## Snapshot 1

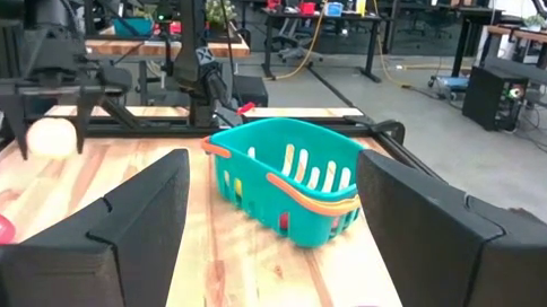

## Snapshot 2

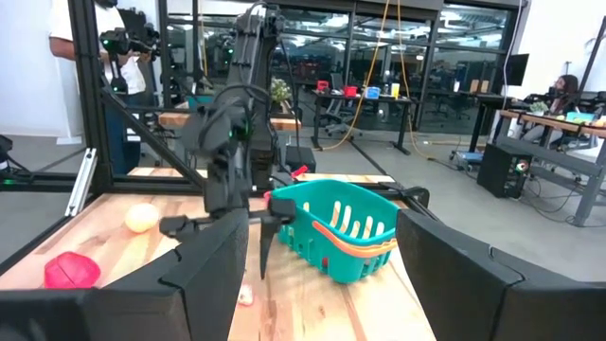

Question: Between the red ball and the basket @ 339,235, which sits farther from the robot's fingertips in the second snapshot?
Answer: The red ball

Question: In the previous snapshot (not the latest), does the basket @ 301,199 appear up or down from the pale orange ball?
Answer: Down

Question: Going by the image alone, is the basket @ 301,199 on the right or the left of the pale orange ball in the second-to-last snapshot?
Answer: Right

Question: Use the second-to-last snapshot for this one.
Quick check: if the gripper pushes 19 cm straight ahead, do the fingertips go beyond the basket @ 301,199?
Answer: Nope

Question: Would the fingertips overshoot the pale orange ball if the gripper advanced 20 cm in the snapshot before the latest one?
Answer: Nope

